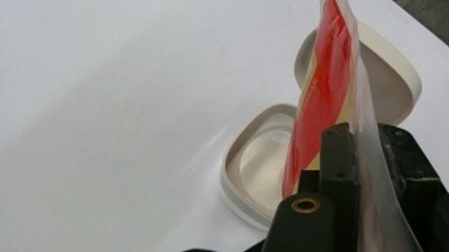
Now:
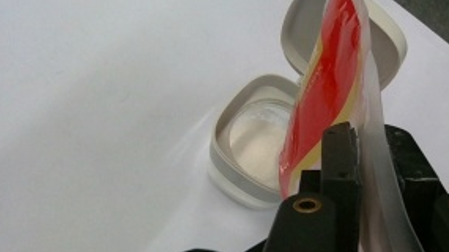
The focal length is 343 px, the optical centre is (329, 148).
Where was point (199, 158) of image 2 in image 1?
[211, 176]
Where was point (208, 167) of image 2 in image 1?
[219, 189]
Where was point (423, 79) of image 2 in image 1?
[438, 99]
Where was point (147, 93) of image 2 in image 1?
[162, 110]
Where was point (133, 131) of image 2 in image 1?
[147, 148]
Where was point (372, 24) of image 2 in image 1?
[386, 66]
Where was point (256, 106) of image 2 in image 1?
[268, 132]
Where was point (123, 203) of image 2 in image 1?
[136, 220]
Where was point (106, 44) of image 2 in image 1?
[125, 61]
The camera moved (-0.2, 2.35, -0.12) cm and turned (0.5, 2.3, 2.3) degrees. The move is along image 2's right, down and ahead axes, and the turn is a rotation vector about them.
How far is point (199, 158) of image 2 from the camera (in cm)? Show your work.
Same point in image 1: (211, 176)
Lens distortion: small
Without the rotation = (211, 176) rotated by (-0.5, -2.3, -2.3) degrees = (197, 185)
Parallax in y = 185 - 158 = 27 px
Pixels from centre = 185 - 148 = 37 px
Depth = (focal length × move down - pixels from centre × move ahead) / parallax = (343 × 2.35 - 37 × (-0.12)) / 27 = (806.05 - (-4.44)) / 27 = 810.49 / 27 = 30.0 cm
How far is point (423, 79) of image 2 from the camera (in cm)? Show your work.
Same point in image 1: (438, 99)
Lens distortion: small
Without the rotation = (438, 99) rotated by (-0.5, -2.3, -2.3) degrees = (421, 99)
Parallax in y = 99 - 79 = 20 px
Pixels from centre = 99 - 148 = -49 px
Depth = (focal length × move down - pixels from centre × move ahead) / parallax = (343 × 2.35 - (-49) × (-0.12)) / 20 = (806.05 - 5.88) / 20 = 800.17 / 20 = 40.0 cm
